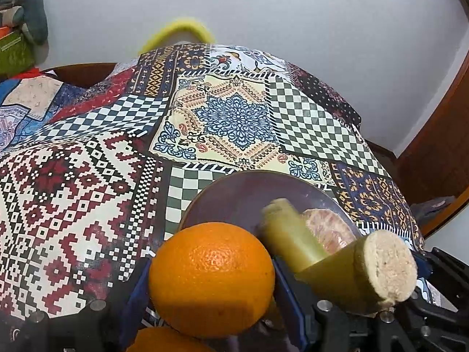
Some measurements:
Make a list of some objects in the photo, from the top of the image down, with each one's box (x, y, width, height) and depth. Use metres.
- yellow curved tube: [138, 18, 76, 37], 0.928 m
- sugarcane piece: [259, 198, 69, 75], 0.167 m

